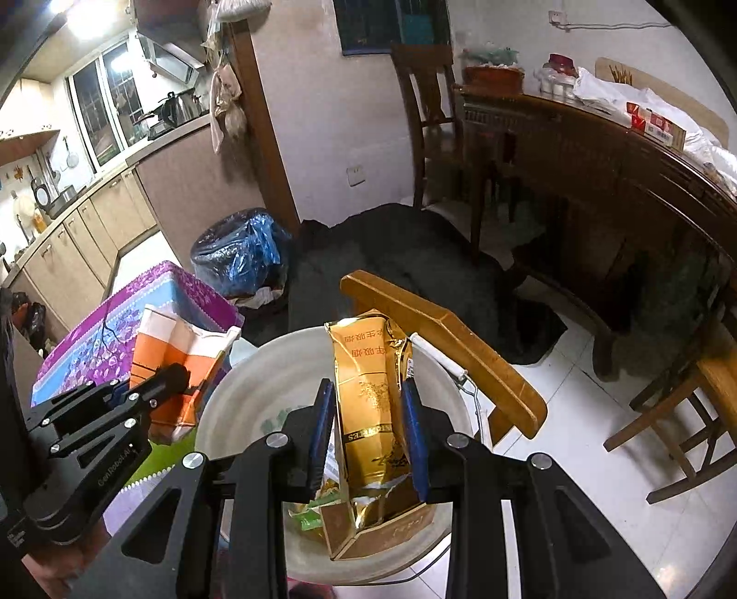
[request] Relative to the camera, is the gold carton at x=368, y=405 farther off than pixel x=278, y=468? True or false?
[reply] True
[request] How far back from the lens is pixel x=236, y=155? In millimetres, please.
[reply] 1038
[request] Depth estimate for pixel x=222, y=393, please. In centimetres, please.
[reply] 24.9
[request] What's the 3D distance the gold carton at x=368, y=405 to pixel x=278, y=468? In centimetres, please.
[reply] 4.7
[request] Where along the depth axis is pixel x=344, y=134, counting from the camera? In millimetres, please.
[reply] 1018
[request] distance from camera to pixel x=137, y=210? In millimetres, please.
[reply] 1876
